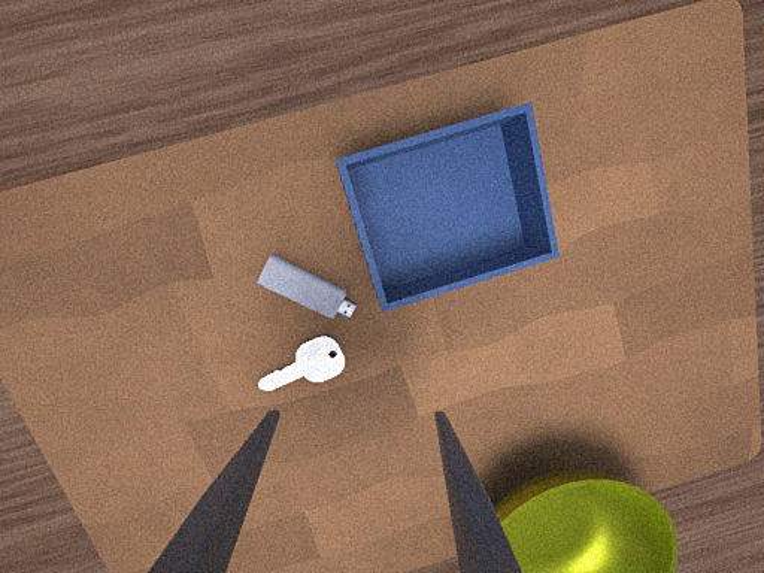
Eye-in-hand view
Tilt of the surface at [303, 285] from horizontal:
1°
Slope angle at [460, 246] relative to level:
0°
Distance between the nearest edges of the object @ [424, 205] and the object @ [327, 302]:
1 centimeter
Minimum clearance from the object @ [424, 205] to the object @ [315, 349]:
3 centimeters
